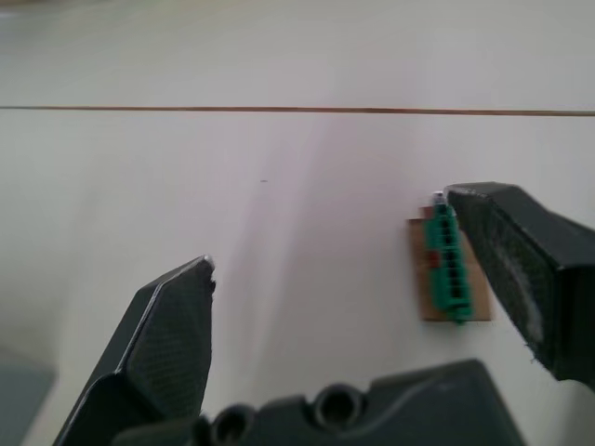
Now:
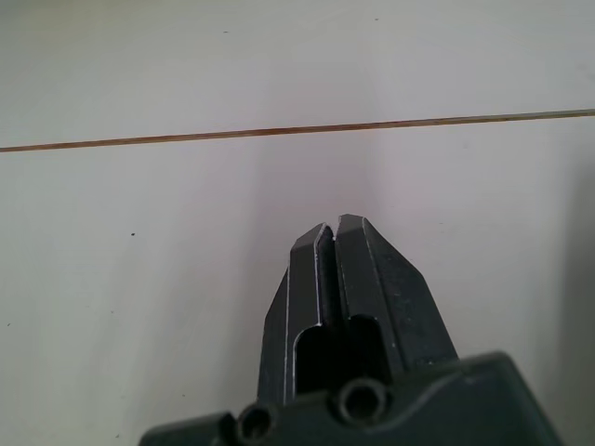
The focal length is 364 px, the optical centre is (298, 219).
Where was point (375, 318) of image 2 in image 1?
on the gripper
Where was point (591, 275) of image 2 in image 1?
out of view
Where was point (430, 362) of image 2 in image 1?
on the gripper
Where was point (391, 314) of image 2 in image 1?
on the gripper
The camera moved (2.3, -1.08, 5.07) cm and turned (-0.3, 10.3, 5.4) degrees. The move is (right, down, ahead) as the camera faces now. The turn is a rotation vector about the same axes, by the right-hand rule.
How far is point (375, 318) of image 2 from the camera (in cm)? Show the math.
Same point in image 1: it moves with the camera, so can't triangulate
Estimated depth ≈ 6.0 cm
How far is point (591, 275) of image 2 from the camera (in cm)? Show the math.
Same point in image 1: out of view, so can't triangulate
Estimated depth ≈ 9.3 cm
